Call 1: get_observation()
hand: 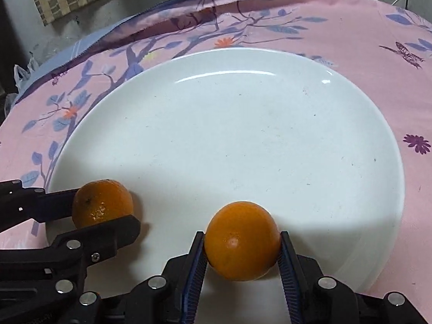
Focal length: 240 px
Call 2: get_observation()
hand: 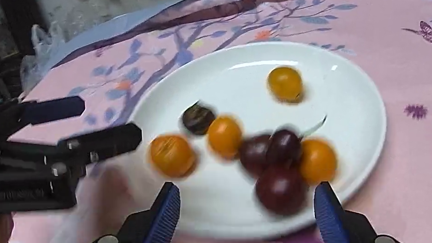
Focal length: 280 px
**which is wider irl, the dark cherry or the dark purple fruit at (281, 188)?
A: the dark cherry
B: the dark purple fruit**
B

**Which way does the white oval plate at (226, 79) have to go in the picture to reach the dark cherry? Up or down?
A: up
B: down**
B

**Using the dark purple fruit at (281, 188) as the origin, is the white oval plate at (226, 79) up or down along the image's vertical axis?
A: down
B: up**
B

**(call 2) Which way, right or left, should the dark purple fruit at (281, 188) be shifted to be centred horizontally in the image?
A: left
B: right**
A

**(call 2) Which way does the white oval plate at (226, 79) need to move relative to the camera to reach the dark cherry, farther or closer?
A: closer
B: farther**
A

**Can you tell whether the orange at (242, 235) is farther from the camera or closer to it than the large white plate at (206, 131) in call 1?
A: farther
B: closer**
B

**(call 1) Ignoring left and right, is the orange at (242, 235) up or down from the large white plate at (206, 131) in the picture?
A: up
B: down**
B

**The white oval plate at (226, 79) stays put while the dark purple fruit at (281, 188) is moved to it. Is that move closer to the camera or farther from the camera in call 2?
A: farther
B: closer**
A

